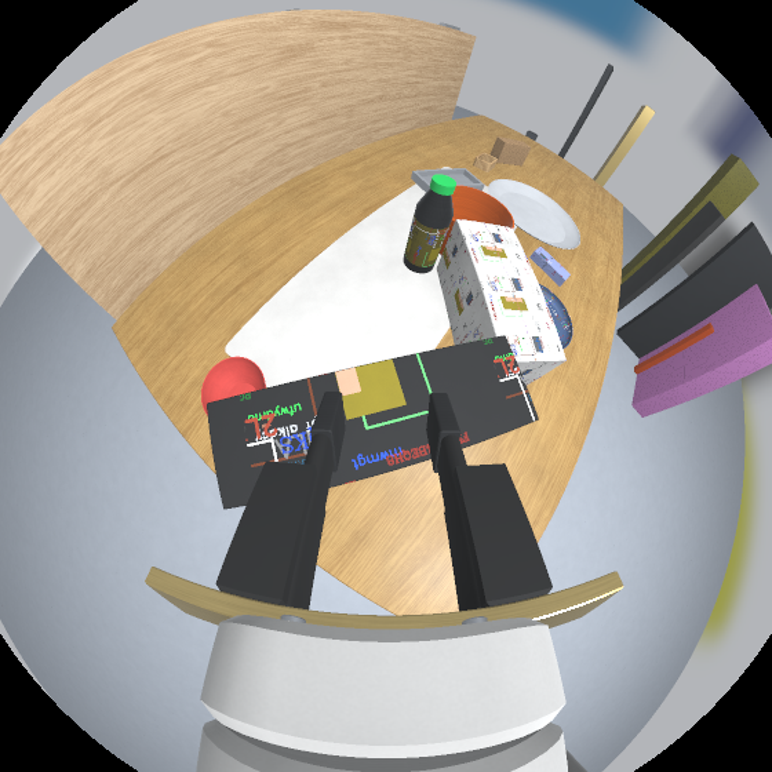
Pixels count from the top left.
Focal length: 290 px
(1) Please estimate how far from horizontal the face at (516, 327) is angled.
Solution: 0°
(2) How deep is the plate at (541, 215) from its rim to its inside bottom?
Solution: 2 centimetres
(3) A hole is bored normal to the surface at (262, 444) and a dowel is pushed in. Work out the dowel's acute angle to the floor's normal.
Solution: 0°
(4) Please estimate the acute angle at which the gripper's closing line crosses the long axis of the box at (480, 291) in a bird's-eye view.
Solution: 84°
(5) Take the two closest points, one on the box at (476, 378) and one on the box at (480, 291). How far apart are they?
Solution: 1 centimetre
